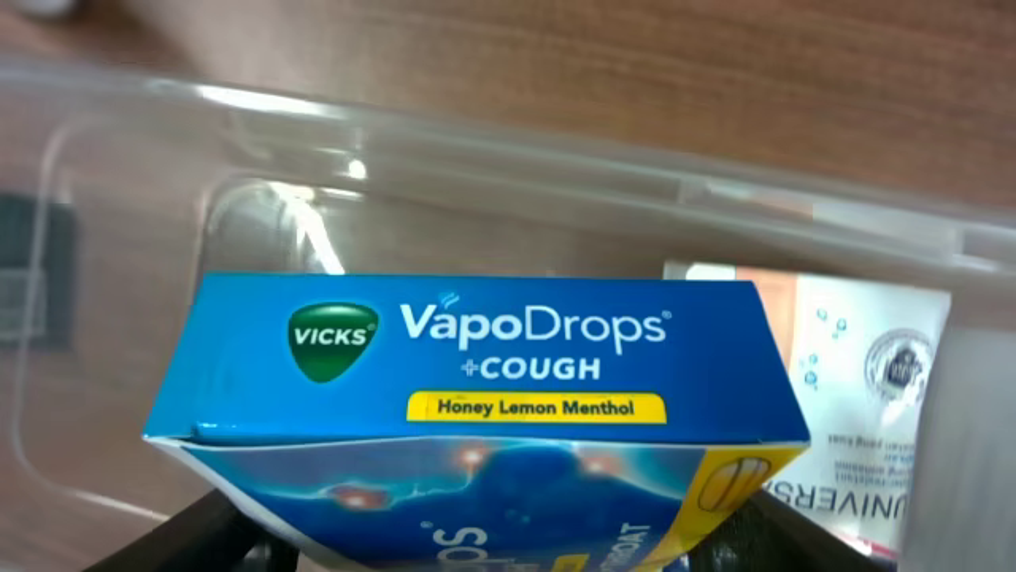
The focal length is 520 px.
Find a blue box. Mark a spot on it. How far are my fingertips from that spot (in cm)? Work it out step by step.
Where the fingertips would meet: pixel (502, 473), depth ≈ 9.5 cm
Blue box: pixel (442, 421), depth ≈ 5.3 cm
Forward = object depth − fingertip depth = 5.3 − 9.5 = -4.2 cm
Right of the fingertips ≈ -0.6 cm
Down from the fingertips ≈ -2.1 cm
Distance = √(forward² + right² + down²) = √((-4.2)² + (-0.6)² + (-2.1)²) = 4.7 cm
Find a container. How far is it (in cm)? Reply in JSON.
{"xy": [178, 180], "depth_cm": 22.8}
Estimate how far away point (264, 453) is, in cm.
5.4
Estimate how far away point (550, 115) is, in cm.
21.1
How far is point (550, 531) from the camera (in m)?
0.067
